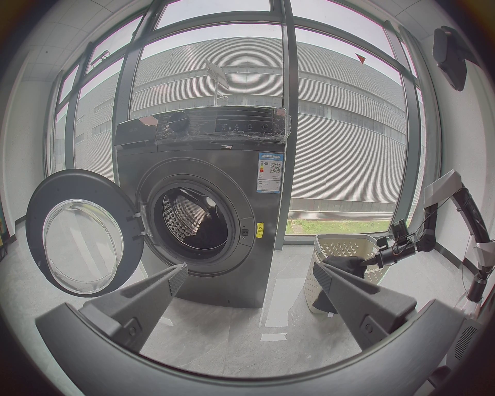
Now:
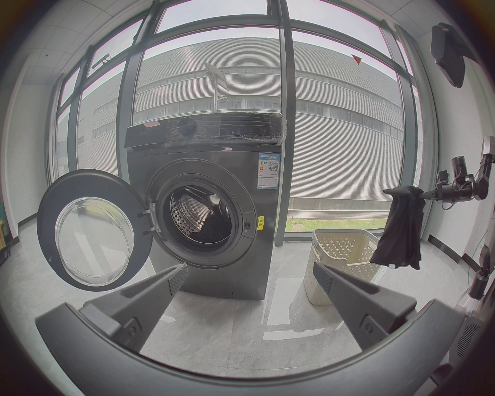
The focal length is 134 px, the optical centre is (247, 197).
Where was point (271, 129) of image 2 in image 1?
[273, 126]
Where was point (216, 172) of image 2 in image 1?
[211, 173]
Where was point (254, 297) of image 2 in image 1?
[251, 305]
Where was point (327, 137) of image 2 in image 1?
[330, 137]
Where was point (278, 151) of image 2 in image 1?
[281, 151]
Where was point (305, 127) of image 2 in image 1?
[306, 128]
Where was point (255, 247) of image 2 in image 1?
[254, 255]
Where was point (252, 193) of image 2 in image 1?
[250, 197]
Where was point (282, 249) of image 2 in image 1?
[282, 253]
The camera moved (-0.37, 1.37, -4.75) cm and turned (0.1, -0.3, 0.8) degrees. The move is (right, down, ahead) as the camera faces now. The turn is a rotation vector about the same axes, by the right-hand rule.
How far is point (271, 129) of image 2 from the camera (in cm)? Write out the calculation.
Match in image 1: (273, 126)
Lens distortion: too large to triangulate
Estimated depth: about 36.9 cm
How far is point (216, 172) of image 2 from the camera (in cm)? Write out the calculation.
Match in image 1: (211, 173)
Lens distortion: small
With the camera's turn undone = (211, 173) rotated by (-0.1, 0.3, -0.8) degrees = (211, 174)
Disparity in x = 211 - 216 = -5 px, too small to triangulate
Estimated depth: about 42.3 cm
